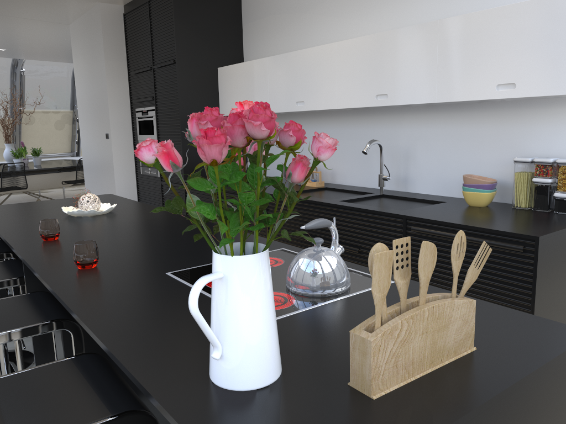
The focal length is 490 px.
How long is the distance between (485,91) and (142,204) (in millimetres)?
2428

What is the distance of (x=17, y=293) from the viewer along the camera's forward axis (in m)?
3.16

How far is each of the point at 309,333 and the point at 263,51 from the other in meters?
4.38

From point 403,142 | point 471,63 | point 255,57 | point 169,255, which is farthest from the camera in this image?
point 255,57

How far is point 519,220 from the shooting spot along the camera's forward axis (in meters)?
2.69

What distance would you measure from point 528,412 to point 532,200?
2223mm

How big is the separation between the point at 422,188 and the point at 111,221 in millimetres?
2274

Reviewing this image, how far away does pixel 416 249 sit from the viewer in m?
2.88

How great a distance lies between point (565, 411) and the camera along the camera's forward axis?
1.21 m

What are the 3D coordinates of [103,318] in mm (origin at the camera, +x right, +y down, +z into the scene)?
(-526, 313, 1434)

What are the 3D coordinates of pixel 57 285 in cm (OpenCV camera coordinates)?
(-81, 26, 176)

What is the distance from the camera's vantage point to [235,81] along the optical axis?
5.07m

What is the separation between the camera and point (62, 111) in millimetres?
12378

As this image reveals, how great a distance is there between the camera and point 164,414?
965mm

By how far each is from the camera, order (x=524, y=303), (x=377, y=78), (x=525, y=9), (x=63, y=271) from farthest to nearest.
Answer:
(x=377, y=78)
(x=525, y=9)
(x=524, y=303)
(x=63, y=271)

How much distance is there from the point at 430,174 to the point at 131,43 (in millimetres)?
4079

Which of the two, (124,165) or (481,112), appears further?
(124,165)

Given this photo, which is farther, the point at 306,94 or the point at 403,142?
the point at 306,94

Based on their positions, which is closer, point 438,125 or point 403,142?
point 438,125

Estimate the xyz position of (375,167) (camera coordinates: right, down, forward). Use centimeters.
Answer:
(78, -38, 414)

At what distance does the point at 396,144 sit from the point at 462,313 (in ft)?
9.64

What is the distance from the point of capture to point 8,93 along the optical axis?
1134 cm

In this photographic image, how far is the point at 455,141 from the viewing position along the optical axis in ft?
11.5
